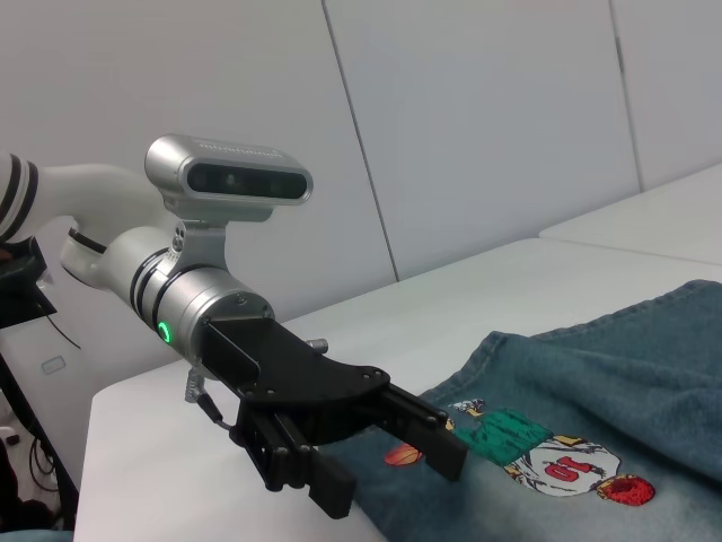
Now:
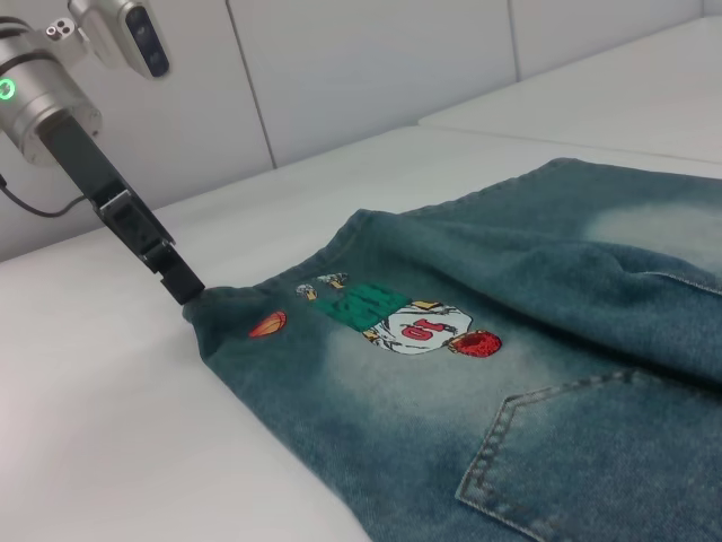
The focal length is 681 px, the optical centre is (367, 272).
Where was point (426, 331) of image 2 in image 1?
[572, 471]
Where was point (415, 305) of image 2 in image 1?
[557, 440]
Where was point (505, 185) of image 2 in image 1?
[641, 308]
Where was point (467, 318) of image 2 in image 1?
[615, 460]
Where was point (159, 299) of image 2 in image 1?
hidden
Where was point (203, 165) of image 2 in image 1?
[332, 279]
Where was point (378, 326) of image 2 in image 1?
[519, 462]
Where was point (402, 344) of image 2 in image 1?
[546, 484]
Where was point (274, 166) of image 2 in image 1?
[397, 278]
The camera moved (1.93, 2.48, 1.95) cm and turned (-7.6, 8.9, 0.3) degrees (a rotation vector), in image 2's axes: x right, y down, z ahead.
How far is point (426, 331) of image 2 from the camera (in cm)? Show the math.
Match in image 1: (572, 471)
Lens distortion: small
Corrected for the turn = (572, 471) rotated by (7.6, -8.9, -0.3) degrees = (457, 370)
Shift in y = 370 - 331 = 39 px
Pixels from centre = 370 - 272 = 98 px
Depth = (focal length × move down - pixels from centre × move ahead) / shift = (681 × 2.48 - 98 × 1.95) / 39 = (1688.88 - 191.1) / 39 = 1497.78 / 39 = 38.4 cm
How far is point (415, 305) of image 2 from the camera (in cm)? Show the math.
Match in image 1: (557, 440)
Lens distortion: small
Corrected for the turn = (557, 440) rotated by (7.6, -8.9, -0.3) degrees = (444, 342)
Shift in y = 342 - 305 = 37 px
Pixels from centre = 342 - 272 = 70 px
Depth = (focal length × move down - pixels from centre × move ahead) / shift = (681 × 2.48 - 70 × 1.95) / 37 = (1688.88 - 136.5) / 37 = 1552.38 / 37 = 42.0 cm
